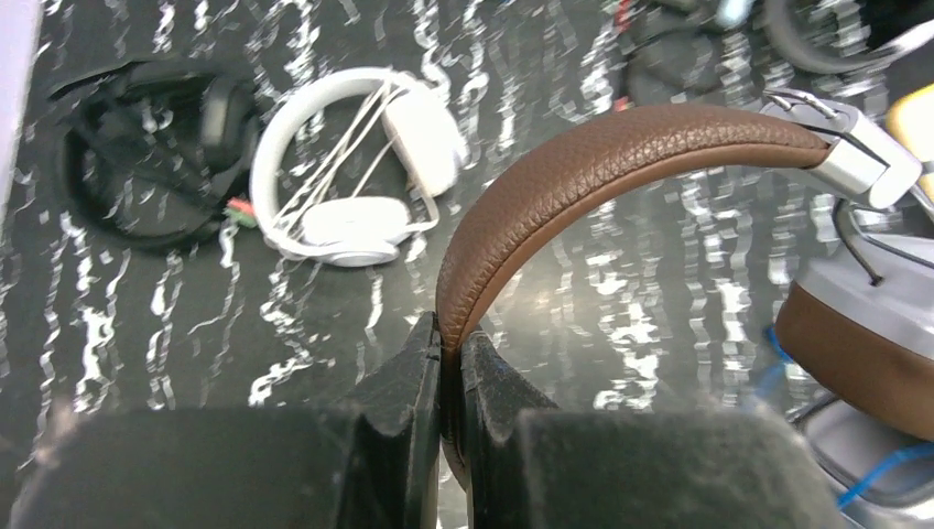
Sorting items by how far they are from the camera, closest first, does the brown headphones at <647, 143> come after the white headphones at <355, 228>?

no

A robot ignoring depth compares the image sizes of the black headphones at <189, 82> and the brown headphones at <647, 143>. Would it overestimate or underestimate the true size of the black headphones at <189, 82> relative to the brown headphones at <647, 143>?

underestimate

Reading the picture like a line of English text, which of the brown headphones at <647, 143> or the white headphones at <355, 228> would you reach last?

the brown headphones

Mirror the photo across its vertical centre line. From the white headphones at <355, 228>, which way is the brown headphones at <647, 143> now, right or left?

left

